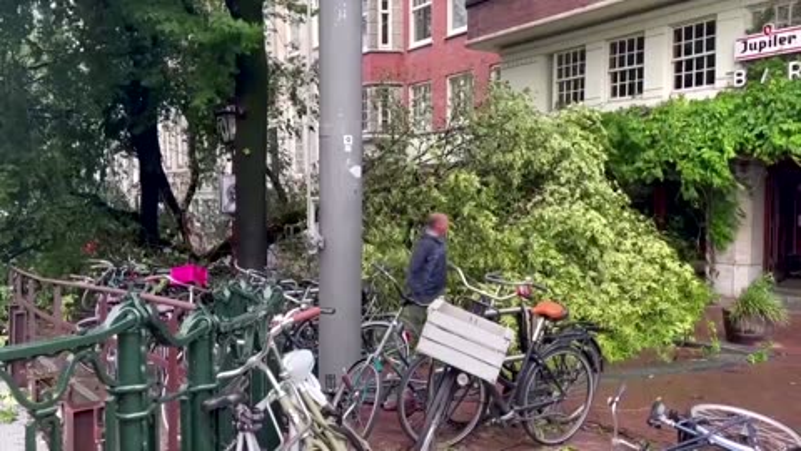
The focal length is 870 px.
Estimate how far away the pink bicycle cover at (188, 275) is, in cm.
893.4
